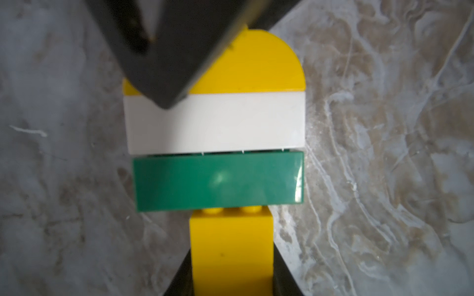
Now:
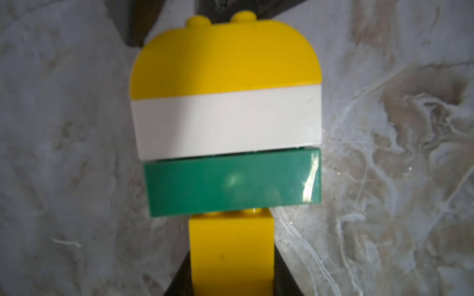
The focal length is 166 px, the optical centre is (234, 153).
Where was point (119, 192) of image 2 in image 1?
[85, 62]
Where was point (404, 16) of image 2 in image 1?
out of view
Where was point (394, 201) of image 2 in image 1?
[385, 75]
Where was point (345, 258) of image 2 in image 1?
[336, 142]
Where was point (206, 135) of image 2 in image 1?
moved
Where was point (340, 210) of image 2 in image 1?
[329, 85]
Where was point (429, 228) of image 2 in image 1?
[422, 106]
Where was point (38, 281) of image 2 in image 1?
out of view
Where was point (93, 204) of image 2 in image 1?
[56, 77]
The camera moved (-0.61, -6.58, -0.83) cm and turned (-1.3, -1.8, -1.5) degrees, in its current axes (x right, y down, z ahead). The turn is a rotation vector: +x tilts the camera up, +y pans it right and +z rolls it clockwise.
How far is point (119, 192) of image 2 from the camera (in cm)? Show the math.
Match in image 1: (85, 62)
Lens distortion: small
Without the rotation = (85, 62) rotated by (1.3, 1.8, 1.5) degrees = (95, 56)
Disparity in y = 56 - 192 = -136 px
Pixels from centre = 56 - 153 = -97 px
Depth = (focal length * move down - pixels from centre * move ahead) / disparity = (166 * (-6.58) - (-97) * (-0.83)) / (-136) = (-1092.28 - 80.51) / (-136) = -1172.79 / (-136) = 8.6 cm
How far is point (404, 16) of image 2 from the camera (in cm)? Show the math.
Match in image 1: out of view, so can't triangulate
Estimated depth ~ 8.2 cm
